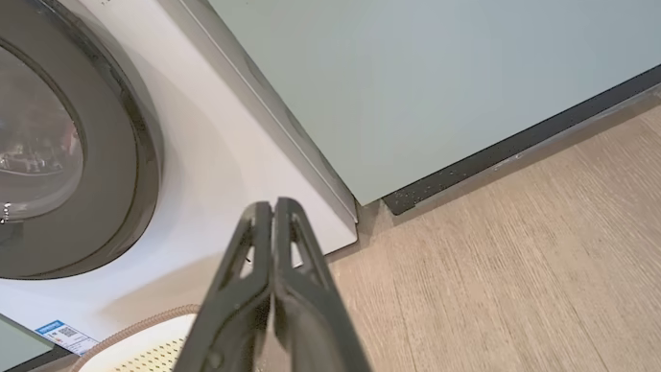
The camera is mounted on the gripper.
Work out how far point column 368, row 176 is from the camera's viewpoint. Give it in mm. Around 632 mm.
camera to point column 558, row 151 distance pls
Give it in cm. 67.5 cm, roughly.
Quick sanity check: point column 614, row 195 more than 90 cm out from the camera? no
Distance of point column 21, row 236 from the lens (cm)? Its depth is about 61.4 cm.
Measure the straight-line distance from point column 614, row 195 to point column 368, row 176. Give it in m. I'd say 0.287 m.
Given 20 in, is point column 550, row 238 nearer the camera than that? no
